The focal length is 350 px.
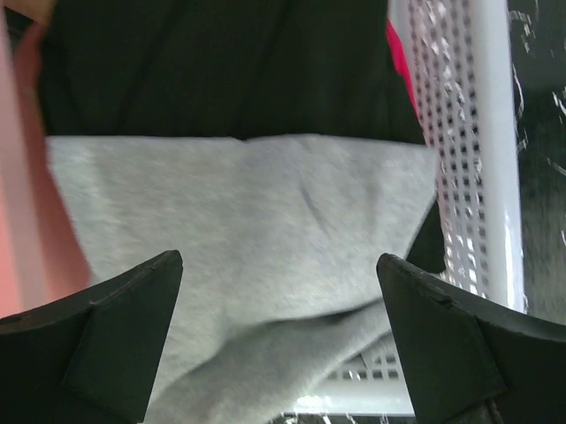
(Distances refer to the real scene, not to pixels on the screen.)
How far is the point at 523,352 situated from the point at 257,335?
0.204m

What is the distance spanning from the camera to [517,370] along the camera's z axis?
0.062 metres

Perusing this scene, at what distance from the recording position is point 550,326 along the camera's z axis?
0.073m

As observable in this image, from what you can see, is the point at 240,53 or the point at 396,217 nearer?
the point at 240,53

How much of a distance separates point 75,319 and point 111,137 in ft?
0.464

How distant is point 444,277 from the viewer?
0.248 m

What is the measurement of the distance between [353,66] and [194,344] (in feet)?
0.669

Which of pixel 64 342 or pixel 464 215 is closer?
pixel 64 342

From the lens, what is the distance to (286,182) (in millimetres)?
212

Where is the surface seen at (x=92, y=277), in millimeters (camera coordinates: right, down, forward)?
(-113, 37, 202)

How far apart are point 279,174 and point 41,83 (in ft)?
0.460

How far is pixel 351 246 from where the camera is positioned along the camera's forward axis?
22.8 cm

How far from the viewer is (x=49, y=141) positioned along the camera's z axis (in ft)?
0.593

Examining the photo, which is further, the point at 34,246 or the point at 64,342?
the point at 34,246

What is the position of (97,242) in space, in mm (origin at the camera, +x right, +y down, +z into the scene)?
(-106, 16, 195)

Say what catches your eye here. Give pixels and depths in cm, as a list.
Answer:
- black garment [221,62]: 19.9 cm
- basket wall [469,132]: 20.5 cm
- light grey shirt [248,212]: 21.2 cm

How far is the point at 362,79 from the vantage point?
0.683 feet

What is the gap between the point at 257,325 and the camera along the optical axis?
0.244 metres
